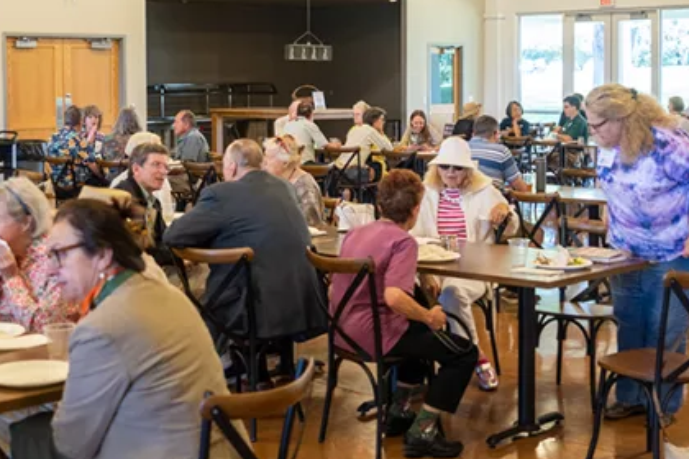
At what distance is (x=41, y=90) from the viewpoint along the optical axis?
44.9ft

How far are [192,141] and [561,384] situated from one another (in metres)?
4.49

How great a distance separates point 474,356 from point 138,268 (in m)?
2.23

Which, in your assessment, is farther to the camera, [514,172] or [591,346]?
[514,172]

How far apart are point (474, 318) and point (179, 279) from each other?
1963 millimetres

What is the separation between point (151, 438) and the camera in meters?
2.70

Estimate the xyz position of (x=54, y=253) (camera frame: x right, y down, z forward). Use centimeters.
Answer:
(-69, 5, 281)

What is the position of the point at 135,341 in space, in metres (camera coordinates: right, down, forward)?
(-0.47, 0.25, 2.66)

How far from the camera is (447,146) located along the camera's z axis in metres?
6.28

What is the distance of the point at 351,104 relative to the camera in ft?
63.0

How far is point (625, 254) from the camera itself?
16.6ft

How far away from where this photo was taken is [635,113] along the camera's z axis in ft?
16.1

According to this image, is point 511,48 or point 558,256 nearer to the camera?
point 558,256

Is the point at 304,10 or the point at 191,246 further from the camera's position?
the point at 304,10

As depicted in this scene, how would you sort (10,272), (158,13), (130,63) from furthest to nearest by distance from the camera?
1. (158,13)
2. (130,63)
3. (10,272)

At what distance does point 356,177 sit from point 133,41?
501 centimetres

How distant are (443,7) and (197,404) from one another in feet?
53.8

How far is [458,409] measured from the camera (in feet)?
17.7

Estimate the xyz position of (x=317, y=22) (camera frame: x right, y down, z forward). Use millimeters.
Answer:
(-464, -3545, 20062)

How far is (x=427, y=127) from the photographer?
1269 cm

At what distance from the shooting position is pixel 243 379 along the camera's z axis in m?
5.31

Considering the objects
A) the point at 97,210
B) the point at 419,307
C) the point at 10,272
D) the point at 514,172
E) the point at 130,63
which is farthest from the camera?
the point at 130,63

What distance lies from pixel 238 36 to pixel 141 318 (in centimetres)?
1716
